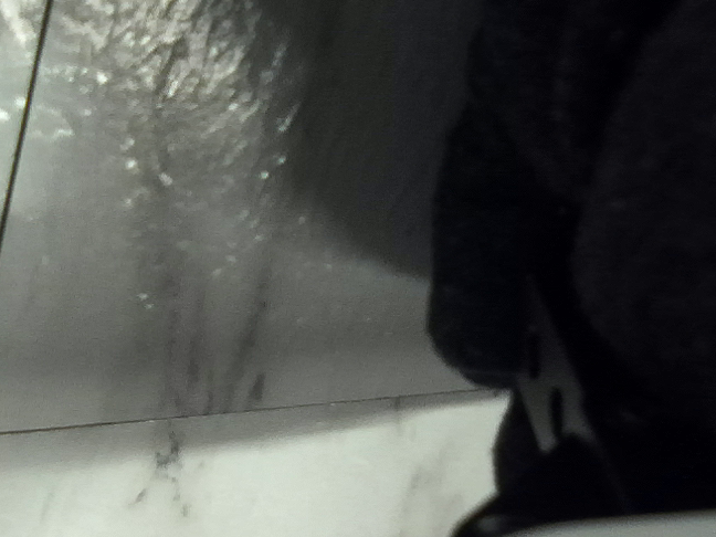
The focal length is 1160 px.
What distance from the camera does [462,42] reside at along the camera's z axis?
18.3cm

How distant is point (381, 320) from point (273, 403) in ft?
0.08

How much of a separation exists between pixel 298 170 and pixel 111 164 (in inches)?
1.26

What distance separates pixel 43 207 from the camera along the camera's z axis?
0.543 feet

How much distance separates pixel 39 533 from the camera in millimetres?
212

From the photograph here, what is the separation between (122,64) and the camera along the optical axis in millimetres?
157

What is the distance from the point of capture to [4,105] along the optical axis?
0.498 feet

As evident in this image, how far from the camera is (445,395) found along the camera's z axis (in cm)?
24.4

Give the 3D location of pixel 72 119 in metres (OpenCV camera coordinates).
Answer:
(-0.040, -0.021, 0.158)

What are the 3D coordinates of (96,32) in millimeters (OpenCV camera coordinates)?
(-35, -31, 151)

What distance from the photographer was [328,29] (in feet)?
0.56

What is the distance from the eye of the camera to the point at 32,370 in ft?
0.61

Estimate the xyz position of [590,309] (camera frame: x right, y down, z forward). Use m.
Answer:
(0.022, 0.004, 0.117)

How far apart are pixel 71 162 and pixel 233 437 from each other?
7.6 cm

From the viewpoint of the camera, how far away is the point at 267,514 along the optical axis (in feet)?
0.80

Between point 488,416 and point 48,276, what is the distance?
11.6cm
